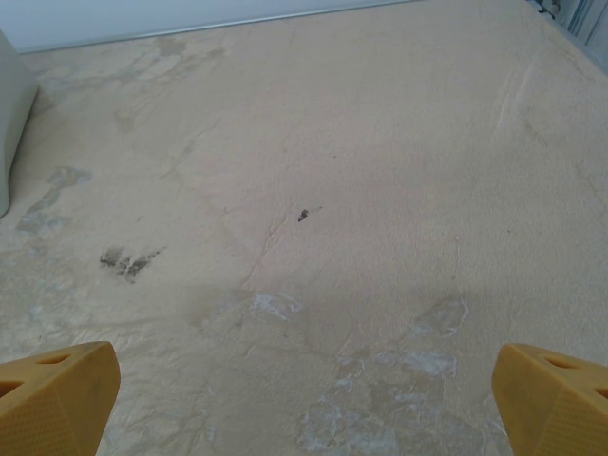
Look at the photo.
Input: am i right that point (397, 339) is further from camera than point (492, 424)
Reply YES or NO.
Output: YES
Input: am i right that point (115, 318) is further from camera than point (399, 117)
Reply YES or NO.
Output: NO
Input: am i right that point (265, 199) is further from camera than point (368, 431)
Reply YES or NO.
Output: YES
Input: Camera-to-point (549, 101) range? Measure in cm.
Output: 25.0
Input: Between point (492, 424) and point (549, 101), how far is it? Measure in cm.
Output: 21.5
